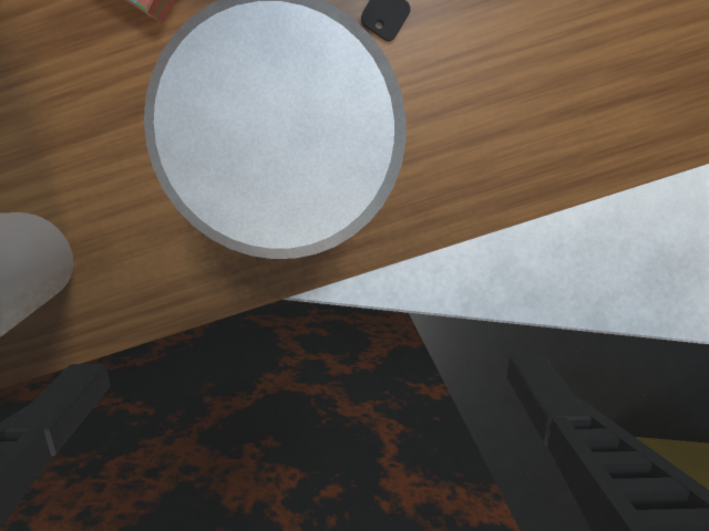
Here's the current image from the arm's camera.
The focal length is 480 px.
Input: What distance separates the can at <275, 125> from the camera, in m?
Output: Looks like 0.131 m.
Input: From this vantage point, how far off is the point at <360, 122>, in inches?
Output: It's about 5.2 in away.
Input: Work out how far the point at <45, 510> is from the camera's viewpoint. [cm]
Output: It's about 46.9 cm away.
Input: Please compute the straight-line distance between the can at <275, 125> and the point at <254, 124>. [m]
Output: About 0.006 m apart.
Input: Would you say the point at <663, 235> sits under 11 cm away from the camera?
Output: no
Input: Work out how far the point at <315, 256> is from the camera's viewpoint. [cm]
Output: It's 25.2 cm away.
